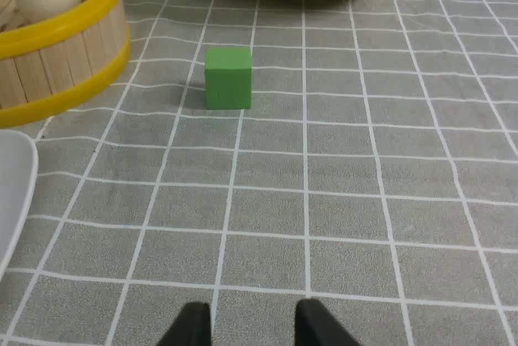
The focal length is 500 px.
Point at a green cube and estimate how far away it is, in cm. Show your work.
Position in the image: (228, 77)
Endpoints: (228, 46), (228, 109)
Span in pixels = 109 − 46 = 63 px
Actual span ≈ 4.6 cm
Distance = focal length × actual span / span in pixels = 500 × 4.6 / 63 = 36.5 cm
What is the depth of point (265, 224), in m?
0.287
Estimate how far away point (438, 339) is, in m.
0.234
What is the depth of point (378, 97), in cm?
38.0
